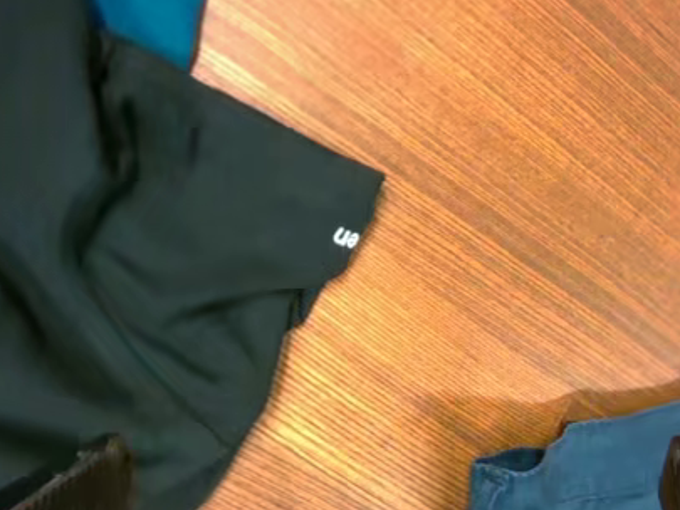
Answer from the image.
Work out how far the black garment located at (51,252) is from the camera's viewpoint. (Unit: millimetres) 210 mm
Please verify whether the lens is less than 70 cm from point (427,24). yes
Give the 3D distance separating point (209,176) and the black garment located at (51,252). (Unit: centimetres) 6.5 cm
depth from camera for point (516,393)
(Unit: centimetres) 27.1 cm
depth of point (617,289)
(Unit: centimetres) 28.8 cm
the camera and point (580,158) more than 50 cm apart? no
